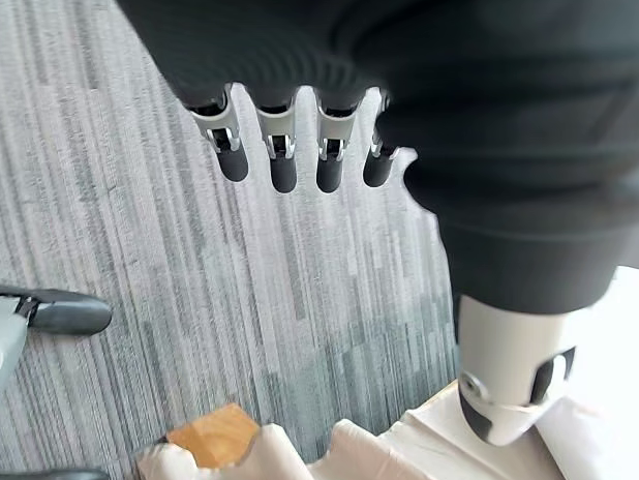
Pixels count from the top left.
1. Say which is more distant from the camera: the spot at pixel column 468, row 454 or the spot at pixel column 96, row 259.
the spot at pixel column 96, row 259
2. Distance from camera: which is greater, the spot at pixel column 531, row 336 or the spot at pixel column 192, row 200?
the spot at pixel column 192, row 200
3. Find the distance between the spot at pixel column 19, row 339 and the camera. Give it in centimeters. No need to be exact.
42 cm
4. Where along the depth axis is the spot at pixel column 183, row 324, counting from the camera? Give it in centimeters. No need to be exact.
60 cm
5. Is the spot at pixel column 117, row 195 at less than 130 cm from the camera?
yes
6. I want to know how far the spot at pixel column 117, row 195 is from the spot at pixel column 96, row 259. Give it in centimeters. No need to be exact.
11 cm
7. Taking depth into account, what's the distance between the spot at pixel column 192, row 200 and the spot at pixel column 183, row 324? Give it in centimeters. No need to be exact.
23 cm
